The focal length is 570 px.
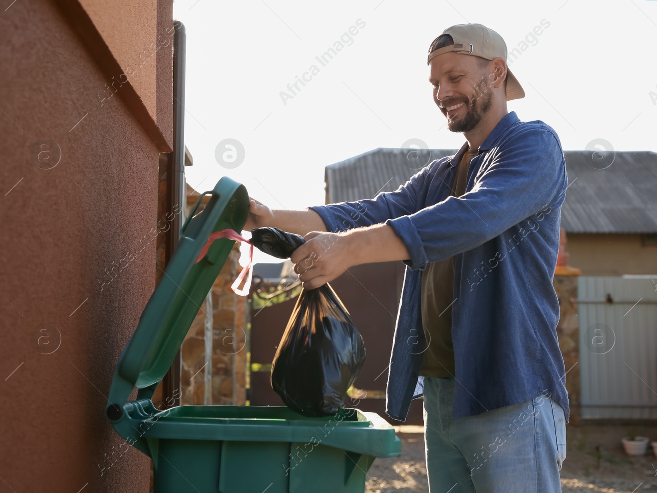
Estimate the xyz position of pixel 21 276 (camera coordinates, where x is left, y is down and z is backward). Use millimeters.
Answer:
(651, 63, -1208)

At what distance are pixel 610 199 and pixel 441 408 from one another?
15936 millimetres

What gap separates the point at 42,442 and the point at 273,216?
103 cm

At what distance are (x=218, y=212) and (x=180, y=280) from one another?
226mm

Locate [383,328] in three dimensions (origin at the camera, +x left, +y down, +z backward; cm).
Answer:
(-69, 102, -715)

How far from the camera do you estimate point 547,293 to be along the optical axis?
6.21 feet

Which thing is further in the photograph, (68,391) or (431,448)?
(431,448)

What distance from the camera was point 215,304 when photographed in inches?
220

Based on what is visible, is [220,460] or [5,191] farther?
[220,460]

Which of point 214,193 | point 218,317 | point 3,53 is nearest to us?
point 3,53

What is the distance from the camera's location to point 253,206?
1.95 m

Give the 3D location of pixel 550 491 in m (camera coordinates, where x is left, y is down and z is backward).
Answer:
(-0.66, 0.73, -1.71)

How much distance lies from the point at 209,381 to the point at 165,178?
230 cm

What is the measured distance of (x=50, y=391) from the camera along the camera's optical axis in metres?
1.37

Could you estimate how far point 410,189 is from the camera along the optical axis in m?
2.53

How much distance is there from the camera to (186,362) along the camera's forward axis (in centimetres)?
484

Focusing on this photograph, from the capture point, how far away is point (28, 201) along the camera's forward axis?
1.23m

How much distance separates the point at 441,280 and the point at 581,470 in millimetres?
5059

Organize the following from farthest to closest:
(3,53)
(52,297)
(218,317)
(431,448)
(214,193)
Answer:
1. (218,317)
2. (431,448)
3. (214,193)
4. (52,297)
5. (3,53)

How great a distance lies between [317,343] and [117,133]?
101 cm

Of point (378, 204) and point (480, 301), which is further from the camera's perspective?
point (378, 204)

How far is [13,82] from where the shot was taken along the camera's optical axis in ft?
3.74

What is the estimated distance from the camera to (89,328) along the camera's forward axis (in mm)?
1655
